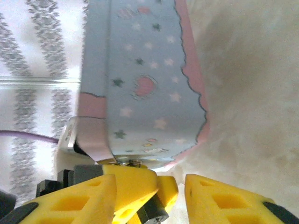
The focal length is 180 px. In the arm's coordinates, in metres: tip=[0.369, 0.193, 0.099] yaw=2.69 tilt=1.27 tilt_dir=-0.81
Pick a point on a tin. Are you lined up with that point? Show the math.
Tin: at (140, 84)
Spot straight below the gripper: (275, 162)
Offset right in the image ≈ -0.013 m
Offset up in the image ≈ 0.050 m
Image right, in the arm's axes = (cos(yaw), sin(yaw)) = (cos(2.69), sin(2.69)) = (-0.900, 0.436)
Image up, in the arm's axes = (-sin(yaw), cos(yaw)) = (-0.436, -0.900)
Move = offset right * image right + offset up * image up = -0.013 * (-0.900, 0.436) + 0.050 * (-0.436, -0.900) = (-0.010, -0.051) m
Target = tip + move = (0.369, 0.193) + (-0.010, -0.051) = (0.359, 0.142) m
Length of the move = sqrt((-0.010)^2 + (-0.051)^2) = 0.052 m
Lined up (within 0.02 m)? 0.052 >= 0.02, so no
